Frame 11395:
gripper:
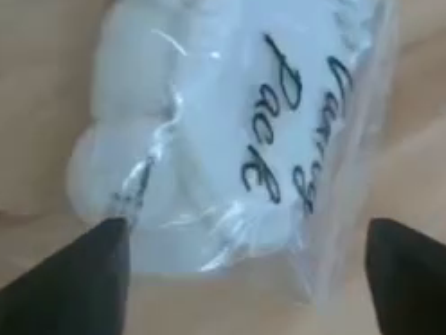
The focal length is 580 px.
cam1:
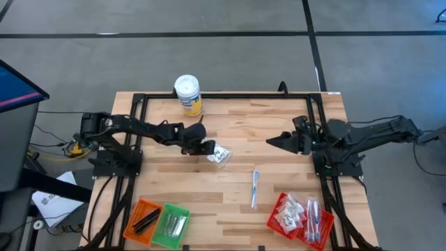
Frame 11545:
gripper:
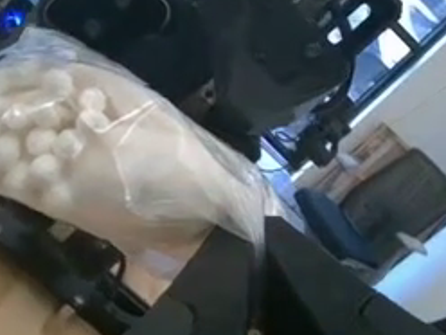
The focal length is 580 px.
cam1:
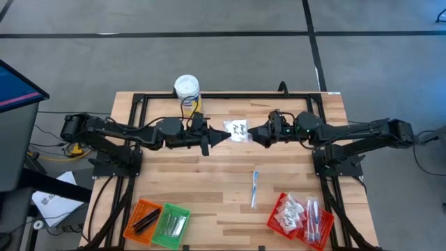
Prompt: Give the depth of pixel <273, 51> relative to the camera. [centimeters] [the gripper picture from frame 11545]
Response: 22.3 cm

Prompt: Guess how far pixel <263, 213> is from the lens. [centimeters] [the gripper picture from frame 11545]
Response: 10.7 cm

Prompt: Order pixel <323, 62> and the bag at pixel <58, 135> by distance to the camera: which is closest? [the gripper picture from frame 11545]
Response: the bag at pixel <58, 135>

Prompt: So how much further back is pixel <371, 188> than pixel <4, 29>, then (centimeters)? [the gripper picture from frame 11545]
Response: 105.7 cm

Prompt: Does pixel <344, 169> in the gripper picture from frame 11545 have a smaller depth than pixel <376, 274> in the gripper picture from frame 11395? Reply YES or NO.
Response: NO

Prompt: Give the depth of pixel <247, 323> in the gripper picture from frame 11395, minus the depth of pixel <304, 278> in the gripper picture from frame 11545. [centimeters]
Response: 10.7 cm

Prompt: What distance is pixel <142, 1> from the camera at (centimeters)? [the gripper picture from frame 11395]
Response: 12.2 cm

